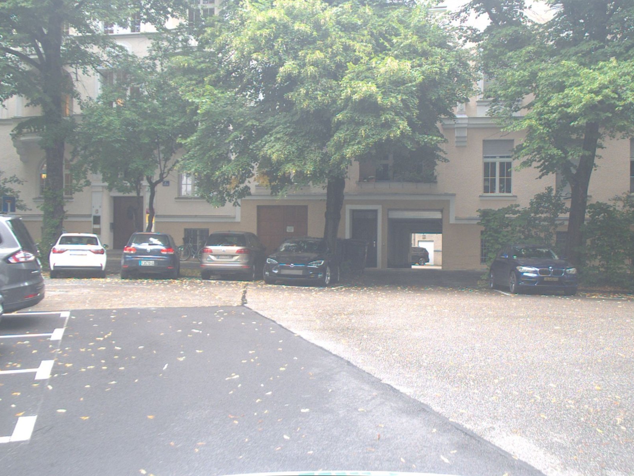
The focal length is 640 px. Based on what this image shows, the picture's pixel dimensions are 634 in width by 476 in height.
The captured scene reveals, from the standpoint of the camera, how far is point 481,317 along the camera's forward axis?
11438mm

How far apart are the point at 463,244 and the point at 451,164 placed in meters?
3.49

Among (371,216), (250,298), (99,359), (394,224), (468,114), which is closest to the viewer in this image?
(99,359)

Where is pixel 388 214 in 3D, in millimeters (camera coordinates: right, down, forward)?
(3260, -1006, 29201)

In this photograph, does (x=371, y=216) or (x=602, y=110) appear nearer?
(x=602, y=110)

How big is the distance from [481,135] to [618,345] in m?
20.7

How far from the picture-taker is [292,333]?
9417mm

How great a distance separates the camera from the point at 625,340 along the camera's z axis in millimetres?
9301

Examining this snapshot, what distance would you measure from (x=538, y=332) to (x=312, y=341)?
366 cm

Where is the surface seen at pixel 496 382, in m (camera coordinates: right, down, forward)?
(1.84, 1.41, 6.55)

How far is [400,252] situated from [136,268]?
68.8 feet

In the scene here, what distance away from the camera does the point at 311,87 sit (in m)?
16.9

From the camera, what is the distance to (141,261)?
19939mm

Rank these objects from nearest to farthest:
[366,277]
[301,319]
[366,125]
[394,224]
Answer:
1. [301,319]
2. [366,125]
3. [366,277]
4. [394,224]

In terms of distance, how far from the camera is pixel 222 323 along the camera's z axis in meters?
10.5

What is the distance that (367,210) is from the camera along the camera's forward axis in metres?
29.8

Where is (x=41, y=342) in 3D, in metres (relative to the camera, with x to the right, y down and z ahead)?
(-3.80, 1.36, 8.82)

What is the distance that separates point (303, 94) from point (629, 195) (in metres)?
17.5

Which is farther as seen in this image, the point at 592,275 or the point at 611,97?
the point at 592,275

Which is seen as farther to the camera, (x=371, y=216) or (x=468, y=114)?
(x=371, y=216)

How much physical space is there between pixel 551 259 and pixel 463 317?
7790mm

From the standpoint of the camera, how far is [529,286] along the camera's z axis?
698 inches

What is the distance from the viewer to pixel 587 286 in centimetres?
2153
